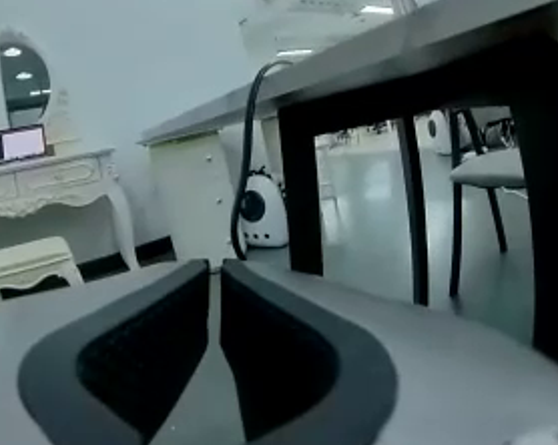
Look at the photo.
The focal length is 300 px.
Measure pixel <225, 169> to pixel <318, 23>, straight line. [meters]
5.51

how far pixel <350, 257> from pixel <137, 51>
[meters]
1.78

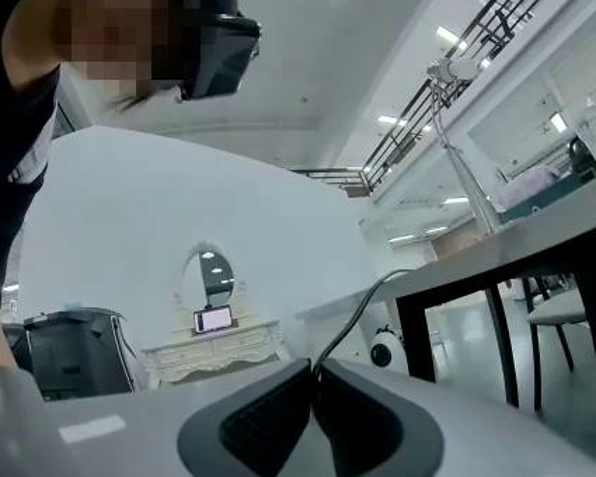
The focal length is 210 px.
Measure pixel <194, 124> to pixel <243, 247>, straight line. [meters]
5.13

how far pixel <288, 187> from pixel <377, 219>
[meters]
3.27

